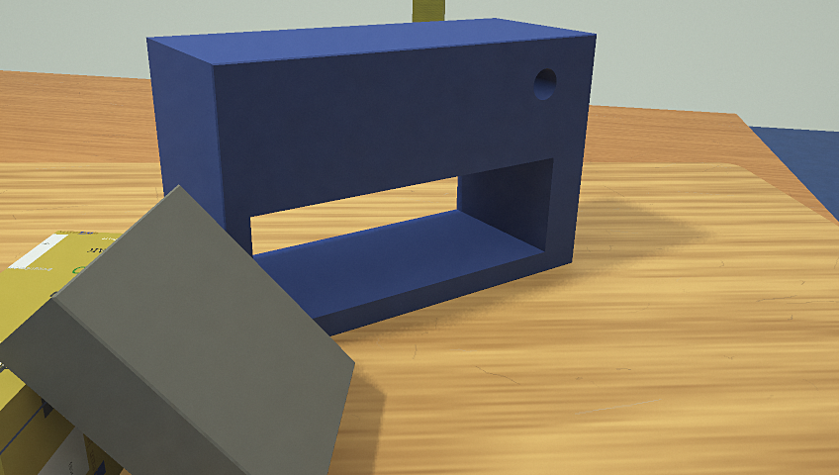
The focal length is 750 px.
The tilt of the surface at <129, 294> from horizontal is 48°.
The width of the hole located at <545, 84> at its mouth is 13mm.
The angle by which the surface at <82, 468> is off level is 90°.
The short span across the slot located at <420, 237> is 45mm.
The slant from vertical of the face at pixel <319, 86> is 0°.
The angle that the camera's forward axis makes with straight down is 68°.
